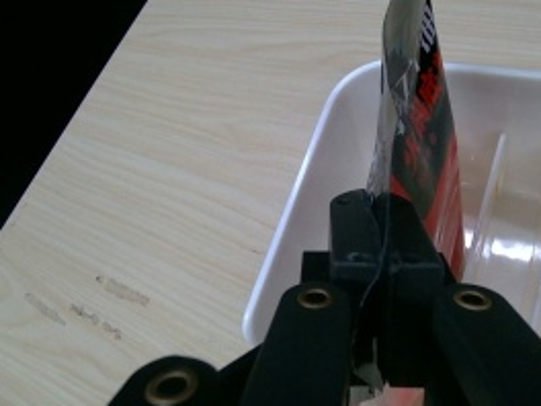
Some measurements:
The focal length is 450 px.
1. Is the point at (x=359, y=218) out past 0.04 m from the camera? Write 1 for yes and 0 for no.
1
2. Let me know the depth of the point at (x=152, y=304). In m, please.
From the viewpoint of this photo, the point at (x=152, y=304) is 0.295 m away.
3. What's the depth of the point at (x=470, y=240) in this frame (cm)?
Measured from the camera, the point at (x=470, y=240) is 22.1 cm away.
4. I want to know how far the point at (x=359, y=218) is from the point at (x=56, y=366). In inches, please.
The real-world distance between the point at (x=359, y=218) and the point at (x=56, y=366) is approximately 11.2 in.
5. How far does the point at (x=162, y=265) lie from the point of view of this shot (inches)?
The camera sees the point at (x=162, y=265) at a depth of 11.9 in.
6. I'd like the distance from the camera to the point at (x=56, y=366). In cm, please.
In camera coordinates, the point at (x=56, y=366) has a depth of 31.0 cm.
